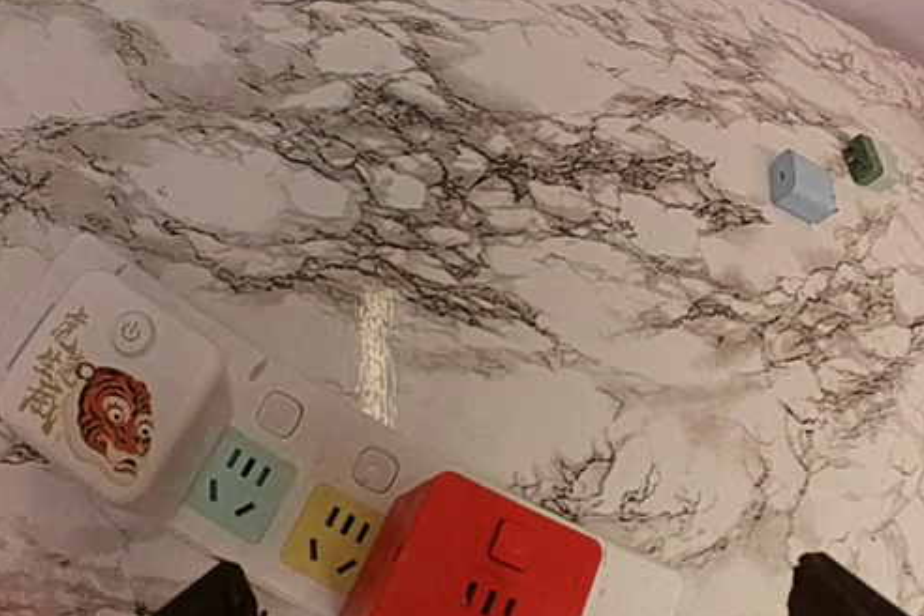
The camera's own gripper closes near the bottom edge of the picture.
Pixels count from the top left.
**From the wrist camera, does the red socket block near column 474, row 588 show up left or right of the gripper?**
left

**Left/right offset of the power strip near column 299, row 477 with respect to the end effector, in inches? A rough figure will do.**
left by 3

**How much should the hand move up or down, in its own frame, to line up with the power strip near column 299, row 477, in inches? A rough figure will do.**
down by 3

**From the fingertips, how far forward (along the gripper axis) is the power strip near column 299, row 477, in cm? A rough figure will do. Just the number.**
10

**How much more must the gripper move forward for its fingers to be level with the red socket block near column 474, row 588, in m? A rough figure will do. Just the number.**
0.05

